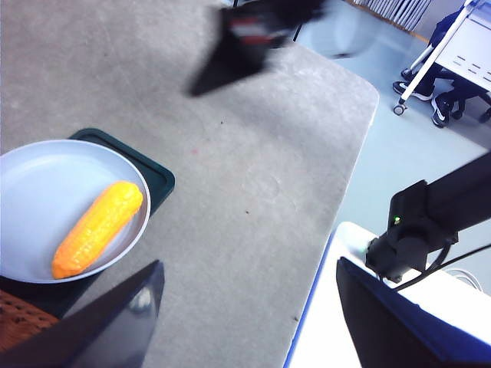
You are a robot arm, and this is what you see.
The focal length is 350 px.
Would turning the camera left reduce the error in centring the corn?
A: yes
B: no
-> A
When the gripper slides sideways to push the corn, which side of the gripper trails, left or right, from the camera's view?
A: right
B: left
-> A
